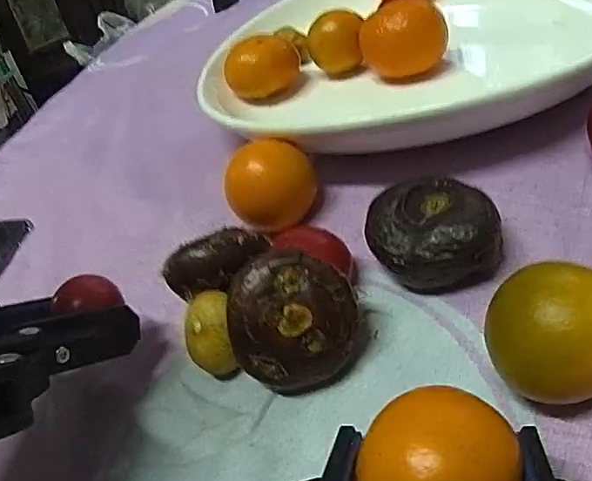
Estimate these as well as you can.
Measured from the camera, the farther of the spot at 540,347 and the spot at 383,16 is the spot at 383,16.
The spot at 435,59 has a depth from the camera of 26 centimetres.
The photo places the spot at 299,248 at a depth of 17 centimetres.
